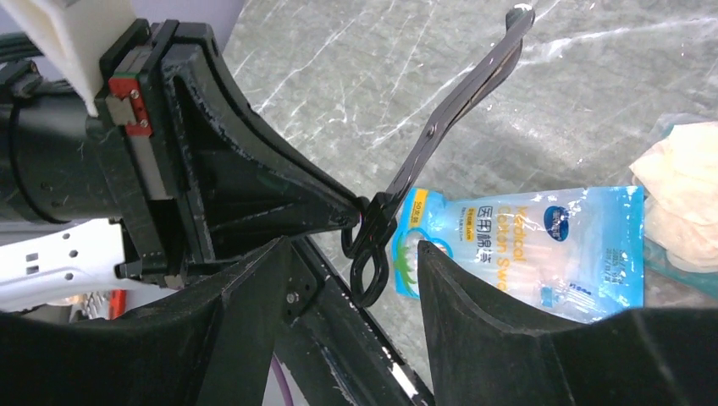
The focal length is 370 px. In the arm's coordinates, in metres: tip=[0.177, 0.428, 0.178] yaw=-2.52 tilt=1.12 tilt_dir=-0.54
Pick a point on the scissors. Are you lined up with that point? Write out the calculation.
Scissors: at (365, 247)
Going straight down, the gripper lands at: (487, 243)
Offset right in the image ≈ -0.017 m
Offset up in the image ≈ 0.000 m
Image right, in the arm's axes = (cos(yaw), sin(yaw)) = (cos(-2.52), sin(-2.52)) = (-0.813, -0.582)
Image up, in the arm's axes = (-sin(yaw), cos(yaw)) = (0.582, -0.813)
Move = offset right × image right + offset up × image up = -0.017 × (-0.813, -0.582) + 0.000 × (0.582, -0.813) = (0.014, 0.010) m
New position = tip + move = (0.177, 0.428) + (0.014, 0.010) = (0.191, 0.438) m
Distance to move = √(0.014² + 0.010²) = 0.017 m
Lined up (within 0.02 m)? 0.017 < 0.02, so yes
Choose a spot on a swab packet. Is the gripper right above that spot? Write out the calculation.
Swab packet: at (549, 244)
Going straight down, the gripper lands at: (487, 243)
Offset right in the image ≈ 0.039 m
Offset up in the image ≈ 0.000 m
Image right, in the arm's axes = (cos(yaw), sin(yaw)) = (cos(-2.52), sin(-2.52)) = (-0.813, -0.582)
Image up, in the arm's axes = (-sin(yaw), cos(yaw)) = (0.582, -0.813)
Move = offset right × image right + offset up × image up = 0.039 × (-0.813, -0.582) + 0.000 × (0.582, -0.813) = (-0.032, -0.023) m
New position = tip + move = (0.177, 0.428) + (-0.032, -0.023) = (0.145, 0.405) m
Distance to move = √((-0.032)² + (-0.023)²) = 0.039 m
Lined up (within 0.02 m)? 0.039 ≥ 0.02, so no
